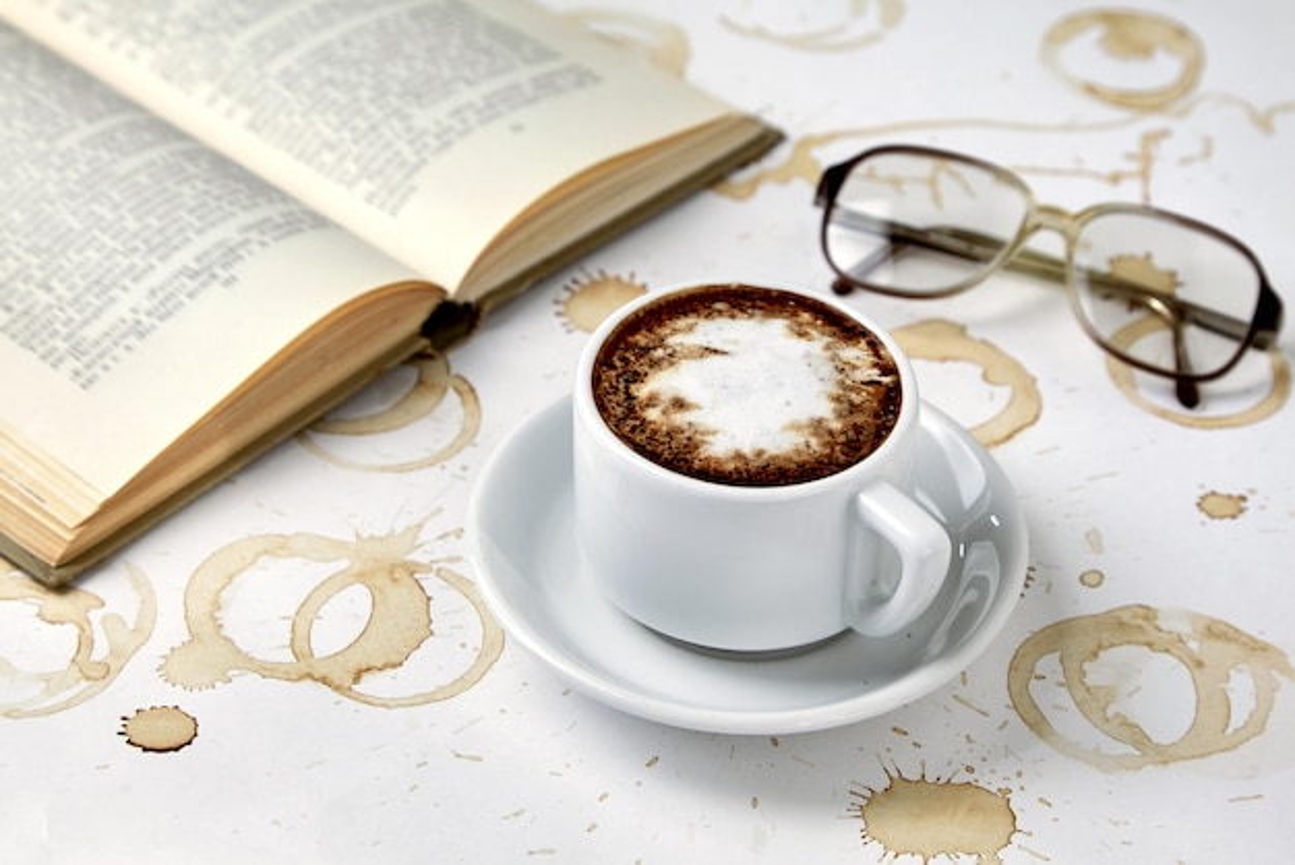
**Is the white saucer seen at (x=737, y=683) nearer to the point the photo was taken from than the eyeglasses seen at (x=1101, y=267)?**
Yes

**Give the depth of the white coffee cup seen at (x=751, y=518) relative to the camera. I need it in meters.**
Its depth is about 0.580 meters.

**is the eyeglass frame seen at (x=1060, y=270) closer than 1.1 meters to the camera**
Yes

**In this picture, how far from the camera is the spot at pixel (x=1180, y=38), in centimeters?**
It's 87.6 centimeters away.

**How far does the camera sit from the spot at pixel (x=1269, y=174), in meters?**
The camera is 0.802 meters from the spot at pixel (x=1269, y=174).

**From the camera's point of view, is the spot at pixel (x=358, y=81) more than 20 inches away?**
Yes

